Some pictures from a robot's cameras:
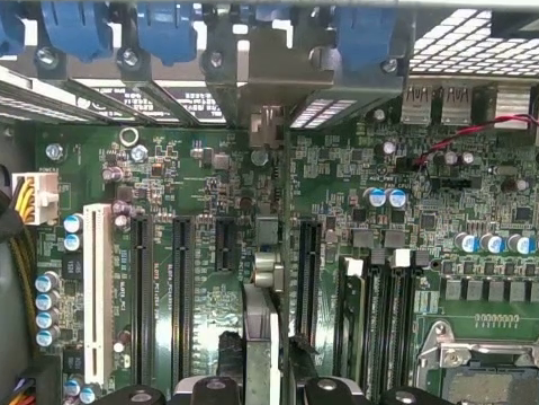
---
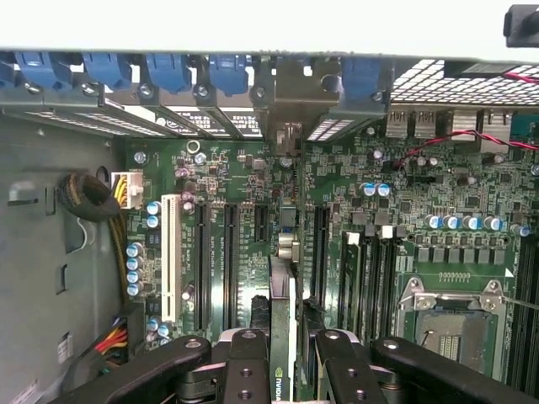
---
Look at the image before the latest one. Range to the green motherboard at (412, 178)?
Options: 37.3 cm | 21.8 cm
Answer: 21.8 cm
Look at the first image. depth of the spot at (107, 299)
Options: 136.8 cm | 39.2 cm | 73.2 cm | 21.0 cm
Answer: 21.0 cm
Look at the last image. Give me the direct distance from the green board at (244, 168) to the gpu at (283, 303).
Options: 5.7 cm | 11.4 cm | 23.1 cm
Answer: 11.4 cm
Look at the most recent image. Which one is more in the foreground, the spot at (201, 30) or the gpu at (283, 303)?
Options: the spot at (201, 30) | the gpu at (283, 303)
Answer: the spot at (201, 30)
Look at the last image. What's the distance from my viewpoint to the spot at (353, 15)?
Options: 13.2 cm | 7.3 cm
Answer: 7.3 cm
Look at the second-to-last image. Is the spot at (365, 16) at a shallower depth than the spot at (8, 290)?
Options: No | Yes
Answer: Yes
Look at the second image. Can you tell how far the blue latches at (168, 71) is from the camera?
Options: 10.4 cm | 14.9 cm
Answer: 10.4 cm
